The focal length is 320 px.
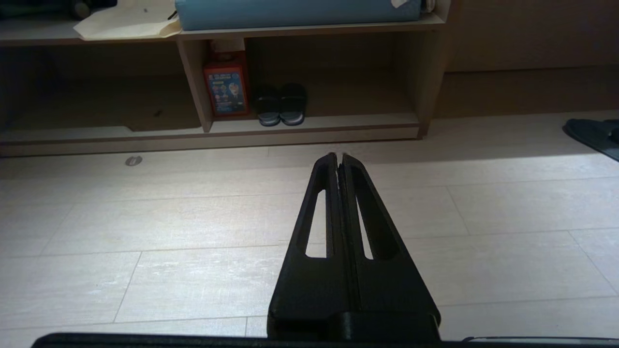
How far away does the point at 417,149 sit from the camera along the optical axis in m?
1.17

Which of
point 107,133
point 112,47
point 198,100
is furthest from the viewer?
point 112,47

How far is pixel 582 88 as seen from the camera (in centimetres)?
144.9

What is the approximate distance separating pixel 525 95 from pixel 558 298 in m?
1.02

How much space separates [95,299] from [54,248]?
24.6 centimetres

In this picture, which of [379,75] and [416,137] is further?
[379,75]

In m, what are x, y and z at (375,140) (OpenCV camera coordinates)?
(0.244, -0.134, 1.209)

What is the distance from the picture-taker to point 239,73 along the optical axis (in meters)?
1.12

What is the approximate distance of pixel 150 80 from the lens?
1.43m

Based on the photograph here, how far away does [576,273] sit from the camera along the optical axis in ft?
2.62

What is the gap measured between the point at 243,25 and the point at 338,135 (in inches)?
19.45

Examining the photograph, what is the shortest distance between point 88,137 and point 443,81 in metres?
1.54

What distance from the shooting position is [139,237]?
90.6 centimetres

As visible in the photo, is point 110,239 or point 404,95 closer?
point 110,239

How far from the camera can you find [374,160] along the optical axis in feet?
3.73

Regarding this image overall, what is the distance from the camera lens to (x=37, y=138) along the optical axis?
3.802 feet

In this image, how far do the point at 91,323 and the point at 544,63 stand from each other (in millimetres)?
2095

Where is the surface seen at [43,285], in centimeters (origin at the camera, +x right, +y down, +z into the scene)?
(-69.4, 28.5, 80.2)

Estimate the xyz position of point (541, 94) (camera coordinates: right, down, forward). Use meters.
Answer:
(1.047, -0.367, 1.419)

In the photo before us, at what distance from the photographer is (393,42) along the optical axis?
1.42 metres

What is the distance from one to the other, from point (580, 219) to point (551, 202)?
0.08 meters

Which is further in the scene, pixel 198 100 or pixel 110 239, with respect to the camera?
pixel 198 100

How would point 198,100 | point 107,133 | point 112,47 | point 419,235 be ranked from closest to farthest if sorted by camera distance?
1. point 419,235
2. point 198,100
3. point 107,133
4. point 112,47
